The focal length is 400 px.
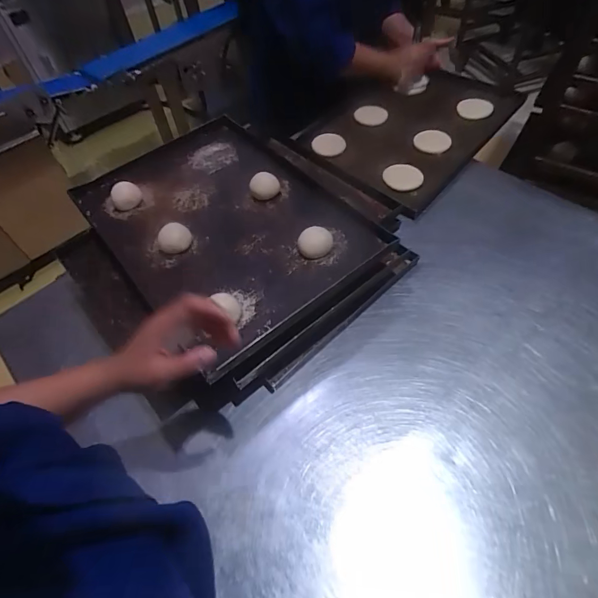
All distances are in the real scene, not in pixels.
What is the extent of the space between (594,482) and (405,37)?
48.16 inches

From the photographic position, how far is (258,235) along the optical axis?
2.356 feet

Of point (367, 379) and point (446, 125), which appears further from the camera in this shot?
point (446, 125)

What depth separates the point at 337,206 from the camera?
0.771 metres

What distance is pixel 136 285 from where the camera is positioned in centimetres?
72.2

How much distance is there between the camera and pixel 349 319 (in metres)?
0.716

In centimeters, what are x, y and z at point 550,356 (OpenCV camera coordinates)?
(41.7, 9.5, 66.5)

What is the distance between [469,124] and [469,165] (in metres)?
0.159

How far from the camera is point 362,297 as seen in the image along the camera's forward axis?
71.6 cm

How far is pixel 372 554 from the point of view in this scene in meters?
0.515

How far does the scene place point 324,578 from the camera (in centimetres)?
50.0

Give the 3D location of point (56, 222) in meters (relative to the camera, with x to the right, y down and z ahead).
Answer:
(-1.178, -0.370, 1.949)

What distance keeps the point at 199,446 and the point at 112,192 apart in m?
0.524

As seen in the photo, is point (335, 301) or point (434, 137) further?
point (434, 137)

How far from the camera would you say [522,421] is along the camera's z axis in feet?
1.976

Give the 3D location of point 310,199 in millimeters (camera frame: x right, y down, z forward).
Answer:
(23, -198, 797)

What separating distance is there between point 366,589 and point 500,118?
1071 mm

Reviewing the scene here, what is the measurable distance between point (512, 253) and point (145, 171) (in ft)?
2.611

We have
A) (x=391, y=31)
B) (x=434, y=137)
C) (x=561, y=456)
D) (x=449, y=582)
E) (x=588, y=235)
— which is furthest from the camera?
(x=391, y=31)

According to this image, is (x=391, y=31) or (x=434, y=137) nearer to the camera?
(x=434, y=137)

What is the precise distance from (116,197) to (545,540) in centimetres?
90.1

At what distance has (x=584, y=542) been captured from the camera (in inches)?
20.25

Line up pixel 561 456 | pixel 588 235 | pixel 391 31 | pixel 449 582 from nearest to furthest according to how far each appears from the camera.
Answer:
1. pixel 449 582
2. pixel 561 456
3. pixel 588 235
4. pixel 391 31
